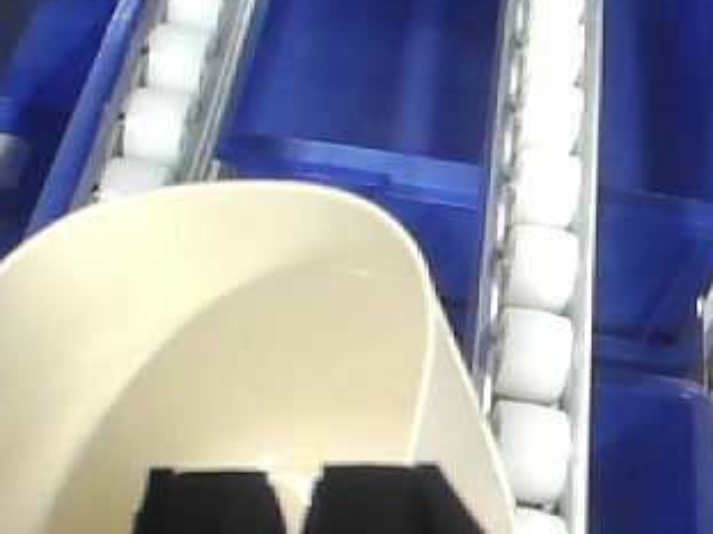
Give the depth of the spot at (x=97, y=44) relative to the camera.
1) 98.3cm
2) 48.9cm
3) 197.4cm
1
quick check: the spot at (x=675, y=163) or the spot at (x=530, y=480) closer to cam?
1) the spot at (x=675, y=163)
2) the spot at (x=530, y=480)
2
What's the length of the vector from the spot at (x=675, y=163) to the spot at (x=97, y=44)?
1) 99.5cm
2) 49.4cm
2
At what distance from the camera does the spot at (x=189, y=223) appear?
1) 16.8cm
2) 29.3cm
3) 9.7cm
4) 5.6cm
2
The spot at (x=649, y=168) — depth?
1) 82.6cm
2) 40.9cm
1
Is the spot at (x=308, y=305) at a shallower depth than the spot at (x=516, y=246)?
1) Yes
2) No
1
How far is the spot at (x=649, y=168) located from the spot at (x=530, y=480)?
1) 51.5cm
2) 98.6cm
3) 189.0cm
1
